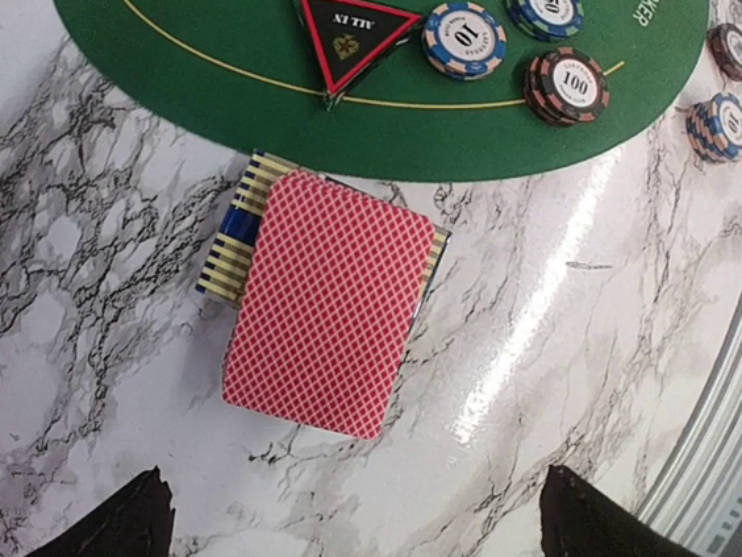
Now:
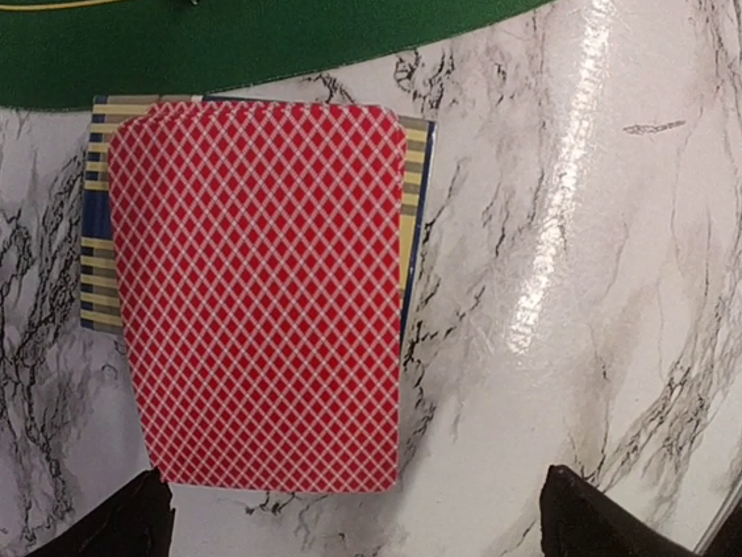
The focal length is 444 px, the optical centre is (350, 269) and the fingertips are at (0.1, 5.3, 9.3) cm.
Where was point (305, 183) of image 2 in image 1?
[379, 247]
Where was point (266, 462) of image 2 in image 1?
[302, 402]
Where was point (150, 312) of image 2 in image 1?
[259, 296]
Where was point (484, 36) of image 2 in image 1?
[494, 185]
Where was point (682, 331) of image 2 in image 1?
[581, 406]
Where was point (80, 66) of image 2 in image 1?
[237, 118]
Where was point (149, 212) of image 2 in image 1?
[286, 234]
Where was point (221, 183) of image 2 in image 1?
[334, 232]
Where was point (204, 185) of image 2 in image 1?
[324, 230]
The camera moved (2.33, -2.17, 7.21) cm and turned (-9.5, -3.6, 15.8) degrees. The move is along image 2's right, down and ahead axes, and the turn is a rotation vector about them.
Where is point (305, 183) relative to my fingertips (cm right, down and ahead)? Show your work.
Match in image 1: (379, 247)
Lens distortion: small
With the camera's turn undone = (379, 247) rotated by (9.5, 3.6, -15.8) degrees = (390, 161)
Shift in x = 390 - 305 = 85 px
Pixels from centre = 390 - 350 = 40 px
Depth = (focal length * move right - pixels from centre * move ahead) / shift = (444 * 2.33 - 40 * 7.21) / 85 = (1034.52 - 288.4) / 85 = 746.12 / 85 = 8.8 cm
Right of the camera = (x - centre x) * depth / focal length = (305 - 350) * 8.8 / 444 = -0.9 cm
Down from the camera = (y - centre y) * depth / focal length = (183 - 269) * 8.8 / 444 = -1.7 cm
From the fingertips = (right, down, depth) - fingertips = (-0.9, -1.7, 8.8) - (0.1, 5.3, 9.3) = (-1.0, -7.0, -0.5) cm
Between the fingers? no
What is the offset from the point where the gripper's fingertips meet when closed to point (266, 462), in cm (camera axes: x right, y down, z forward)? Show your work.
Match in image 1: (302, 402)
Lens distortion: large, but it mostly cancels out here
With the camera's turn undone = (302, 402) rotated by (9.5, 3.6, -15.8) degrees = (358, 329)
Shift in y = 329 - 462 = -133 px
Pixels from centre = 329 - 269 = 60 px
Depth = (focal length * move down - pixels from centre * move ahead) / shift = (444 * (-2.17) - 60 * 7.21) / (-133) = (-963.48 - 432.6) / (-133) = -1396.08 / (-133) = 10.5 cm
Right of the camera ~ -2.1 cm
Down from the camera ~ 4.9 cm
From the fingertips = (right, down, depth) - fingertips = (-2.1, 4.9, 10.5) - (0.1, 5.3, 9.3) = (-2.2, -0.4, 1.2) cm
Between the fingers? maybe
